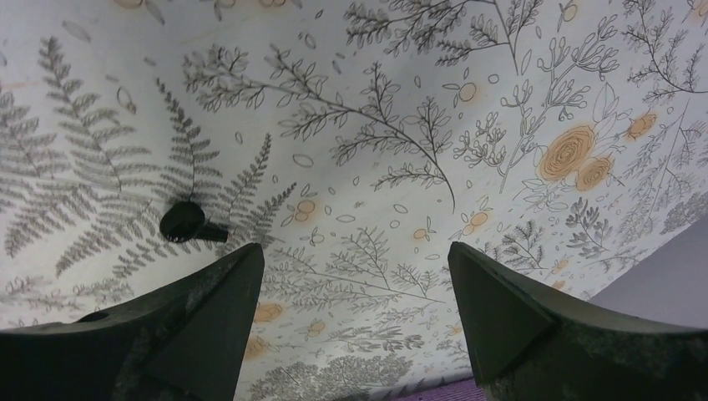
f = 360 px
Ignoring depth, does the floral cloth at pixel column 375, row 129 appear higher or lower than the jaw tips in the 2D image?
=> The floral cloth at pixel column 375, row 129 is higher in the 2D image.
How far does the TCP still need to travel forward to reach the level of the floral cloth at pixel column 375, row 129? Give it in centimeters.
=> 4.9 cm in the pointing direction.
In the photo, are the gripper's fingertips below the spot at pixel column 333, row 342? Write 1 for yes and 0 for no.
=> 0.
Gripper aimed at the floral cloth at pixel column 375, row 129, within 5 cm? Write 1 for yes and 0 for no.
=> 1
